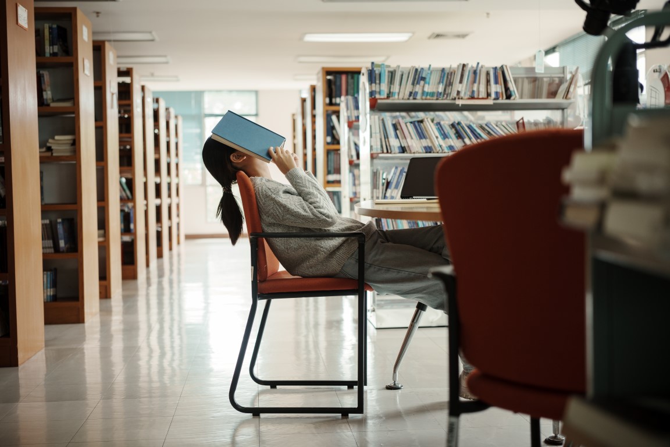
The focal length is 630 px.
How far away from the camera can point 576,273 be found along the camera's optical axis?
1.05 m

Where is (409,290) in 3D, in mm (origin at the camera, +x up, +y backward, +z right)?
(-232, -2191, 261)

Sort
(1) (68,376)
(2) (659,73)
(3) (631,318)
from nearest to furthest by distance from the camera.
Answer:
(3) (631,318) < (1) (68,376) < (2) (659,73)

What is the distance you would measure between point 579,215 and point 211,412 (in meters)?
1.93

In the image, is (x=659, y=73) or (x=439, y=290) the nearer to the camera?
(x=439, y=290)

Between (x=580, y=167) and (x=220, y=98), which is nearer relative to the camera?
(x=580, y=167)

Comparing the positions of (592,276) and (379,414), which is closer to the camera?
(592,276)

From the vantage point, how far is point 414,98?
13.7 feet

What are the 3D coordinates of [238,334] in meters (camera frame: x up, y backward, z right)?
(-0.67, -3.80, -0.59)

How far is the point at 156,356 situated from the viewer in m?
3.31

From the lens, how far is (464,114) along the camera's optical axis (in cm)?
445

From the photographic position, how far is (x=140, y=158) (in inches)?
268

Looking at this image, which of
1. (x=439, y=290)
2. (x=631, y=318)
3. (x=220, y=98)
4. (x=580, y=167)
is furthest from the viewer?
(x=220, y=98)

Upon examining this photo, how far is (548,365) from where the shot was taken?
1095 mm

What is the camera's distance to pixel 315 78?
11.4 meters

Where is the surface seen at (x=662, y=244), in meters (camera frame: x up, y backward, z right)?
(-0.02, -0.65, 0.34)

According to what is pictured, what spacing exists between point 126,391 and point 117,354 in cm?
73

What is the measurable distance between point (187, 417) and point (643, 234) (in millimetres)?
2024

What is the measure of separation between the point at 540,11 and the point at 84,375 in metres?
6.23

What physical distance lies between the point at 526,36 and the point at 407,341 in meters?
6.93

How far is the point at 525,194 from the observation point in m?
1.06

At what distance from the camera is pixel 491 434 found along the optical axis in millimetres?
2119

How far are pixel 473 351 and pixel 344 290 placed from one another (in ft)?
3.40
